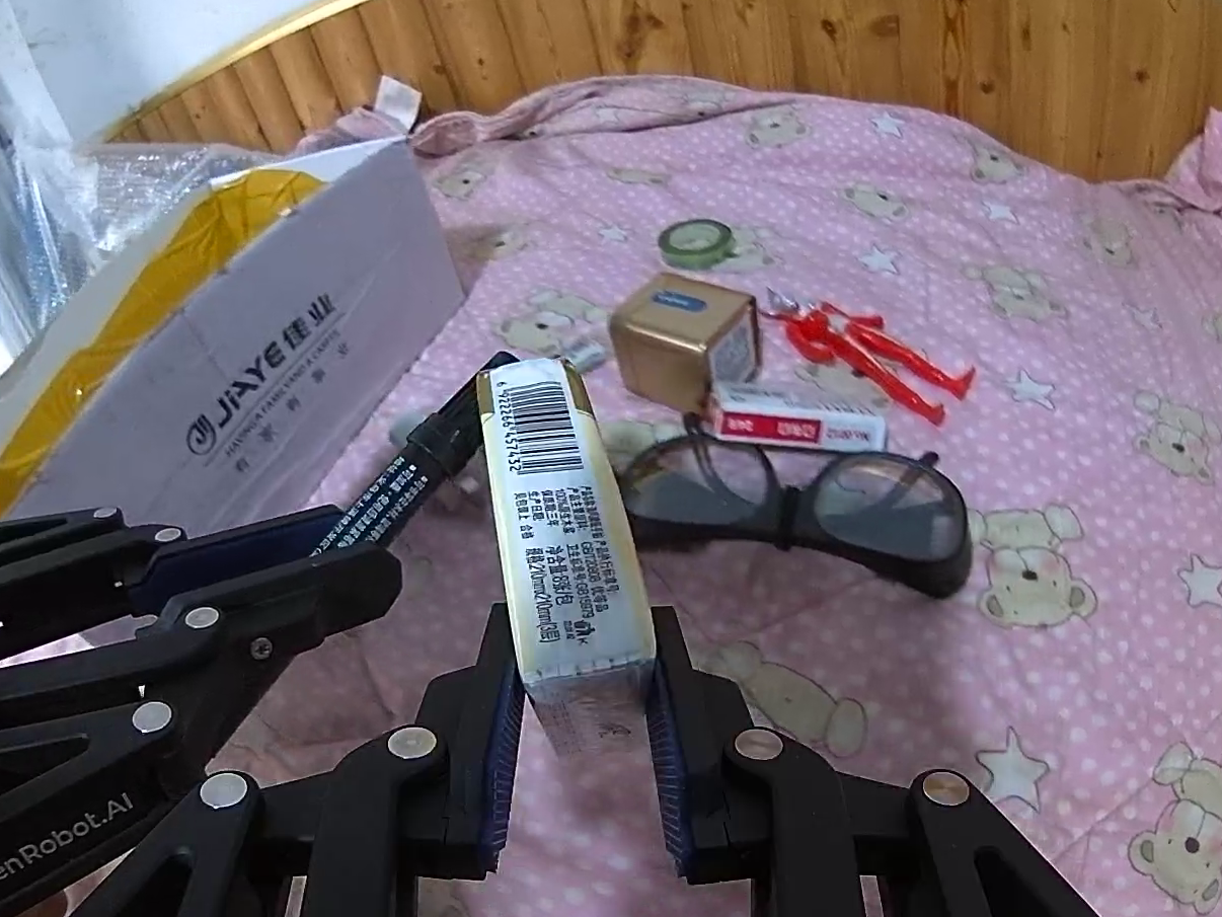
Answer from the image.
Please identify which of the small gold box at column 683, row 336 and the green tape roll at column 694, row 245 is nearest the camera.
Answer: small gold box
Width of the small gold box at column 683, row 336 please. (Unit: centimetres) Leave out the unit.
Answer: 7.2
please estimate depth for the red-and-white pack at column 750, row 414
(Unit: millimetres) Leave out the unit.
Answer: 229
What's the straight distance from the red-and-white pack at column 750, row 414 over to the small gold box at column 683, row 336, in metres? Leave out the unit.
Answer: 0.048
